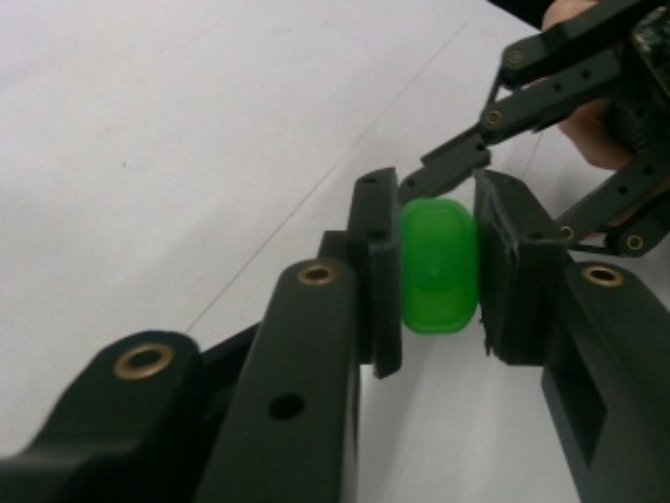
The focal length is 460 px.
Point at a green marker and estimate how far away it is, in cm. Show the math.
Location: (438, 235)
Edge pixels: (437, 199), (441, 331)
Apparent size = sqrt((441 - 437)**2 + (331 - 199)**2) = 132 px
Physical size ~ 2.9 cm
Distance from the camera = focal length * physical size / apparent size = 460 * 2.9 / 132 = 10.1 cm
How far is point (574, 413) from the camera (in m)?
0.075
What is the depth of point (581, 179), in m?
0.300
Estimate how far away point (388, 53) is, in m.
0.307
